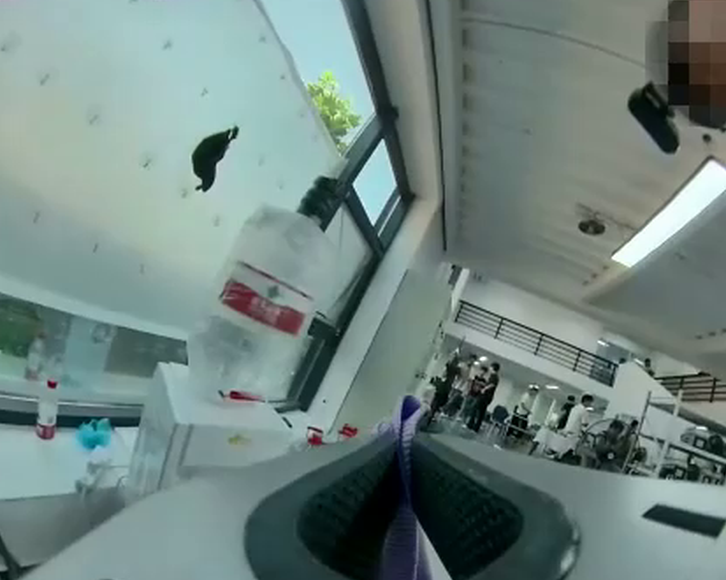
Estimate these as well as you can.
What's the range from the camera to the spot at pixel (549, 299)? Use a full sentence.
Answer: The spot at pixel (549, 299) sits 290 cm from the camera.
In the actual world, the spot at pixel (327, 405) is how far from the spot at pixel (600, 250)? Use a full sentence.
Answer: Between the spot at pixel (327, 405) and the spot at pixel (600, 250), the distance is 296 cm.
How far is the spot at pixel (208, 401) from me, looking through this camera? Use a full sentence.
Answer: Along the camera's viewing axis, the spot at pixel (208, 401) is 52 cm out.
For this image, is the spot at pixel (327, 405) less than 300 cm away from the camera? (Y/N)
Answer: Y
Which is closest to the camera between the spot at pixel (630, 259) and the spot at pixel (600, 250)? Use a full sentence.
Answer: Measured from the camera, the closer of the spot at pixel (630, 259) and the spot at pixel (600, 250) is the spot at pixel (630, 259).
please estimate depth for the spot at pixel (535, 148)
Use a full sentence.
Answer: Along the camera's viewing axis, the spot at pixel (535, 148) is 161 cm out.
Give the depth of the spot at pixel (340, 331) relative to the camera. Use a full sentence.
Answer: From the look of it, the spot at pixel (340, 331) is 215 cm from the camera.
